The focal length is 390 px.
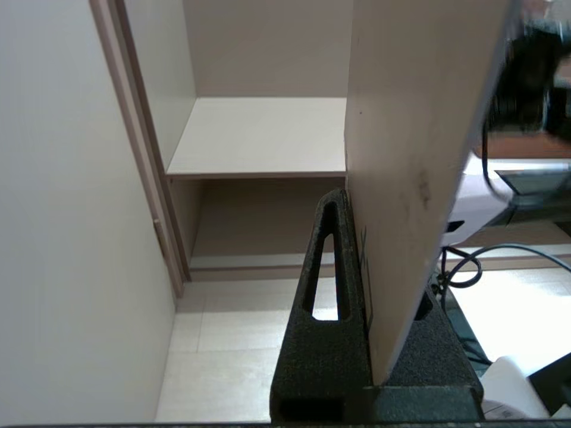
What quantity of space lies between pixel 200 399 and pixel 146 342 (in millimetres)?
272

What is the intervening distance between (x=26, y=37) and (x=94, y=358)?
460 millimetres

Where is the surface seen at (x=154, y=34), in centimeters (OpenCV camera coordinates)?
(-28.8, -40.2, 88.2)

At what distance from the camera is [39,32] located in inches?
21.05

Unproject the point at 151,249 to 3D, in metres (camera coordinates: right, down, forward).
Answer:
(-0.308, 0.083, 0.918)

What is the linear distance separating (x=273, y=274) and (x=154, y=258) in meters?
0.473

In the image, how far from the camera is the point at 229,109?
1.268 meters

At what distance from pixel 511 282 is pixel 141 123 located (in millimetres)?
1089

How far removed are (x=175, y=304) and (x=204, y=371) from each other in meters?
0.202

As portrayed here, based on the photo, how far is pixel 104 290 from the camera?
0.669 m

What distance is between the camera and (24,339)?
457 millimetres

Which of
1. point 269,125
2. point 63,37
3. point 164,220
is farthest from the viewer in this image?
point 269,125

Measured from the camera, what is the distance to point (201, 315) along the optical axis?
3.914ft

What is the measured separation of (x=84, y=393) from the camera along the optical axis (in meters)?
0.570

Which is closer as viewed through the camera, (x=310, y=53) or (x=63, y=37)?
(x=63, y=37)

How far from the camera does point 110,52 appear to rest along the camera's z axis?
715mm

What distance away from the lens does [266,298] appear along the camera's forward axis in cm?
126.0

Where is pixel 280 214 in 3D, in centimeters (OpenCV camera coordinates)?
(-1.3, 0.3, 150.3)

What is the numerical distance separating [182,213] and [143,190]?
23.3 cm

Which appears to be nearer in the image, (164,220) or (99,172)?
(99,172)

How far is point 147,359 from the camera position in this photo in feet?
2.788

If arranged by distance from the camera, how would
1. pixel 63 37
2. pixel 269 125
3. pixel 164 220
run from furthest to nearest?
pixel 269 125
pixel 164 220
pixel 63 37
